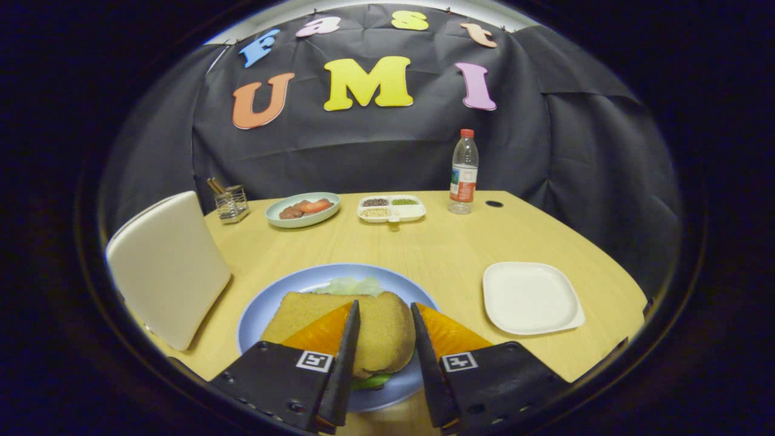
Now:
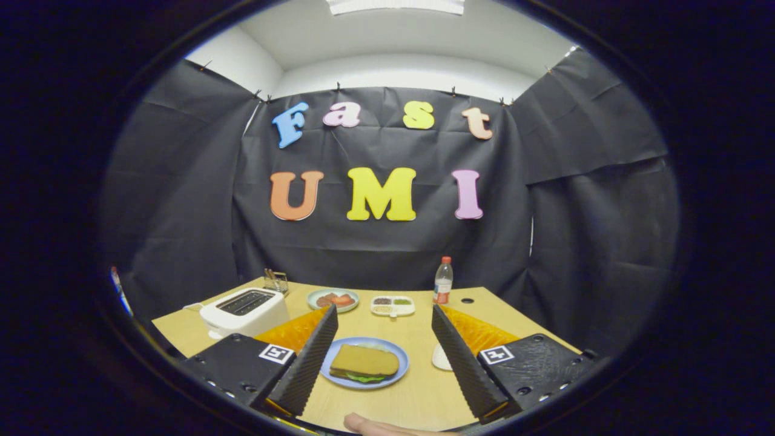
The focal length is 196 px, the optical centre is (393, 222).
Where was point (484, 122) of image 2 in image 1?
[486, 36]
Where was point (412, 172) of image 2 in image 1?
[405, 59]
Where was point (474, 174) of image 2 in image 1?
[482, 69]
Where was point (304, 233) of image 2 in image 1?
[272, 137]
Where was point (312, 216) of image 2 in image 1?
[280, 116]
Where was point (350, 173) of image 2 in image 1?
[327, 66]
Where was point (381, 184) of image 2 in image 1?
[367, 71]
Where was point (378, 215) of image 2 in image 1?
[364, 102]
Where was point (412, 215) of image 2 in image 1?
[408, 100]
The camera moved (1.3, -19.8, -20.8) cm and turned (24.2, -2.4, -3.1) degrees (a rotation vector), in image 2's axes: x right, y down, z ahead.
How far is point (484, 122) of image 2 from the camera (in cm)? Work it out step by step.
Same point in image 1: (486, 36)
Lens distortion: too large to triangulate
Estimated depth ≈ 100.8 cm
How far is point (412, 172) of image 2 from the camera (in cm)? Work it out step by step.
Same point in image 1: (405, 59)
Lens distortion: too large to triangulate
Estimated depth ≈ 101.2 cm
